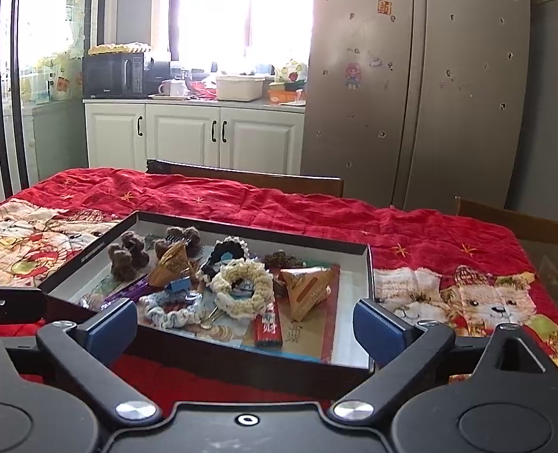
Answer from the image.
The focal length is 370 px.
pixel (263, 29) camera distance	205.6 cm
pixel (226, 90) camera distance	188.3 cm
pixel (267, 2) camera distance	198.1 cm
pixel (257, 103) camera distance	183.6 cm
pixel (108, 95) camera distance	194.0 cm
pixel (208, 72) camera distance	211.6 cm
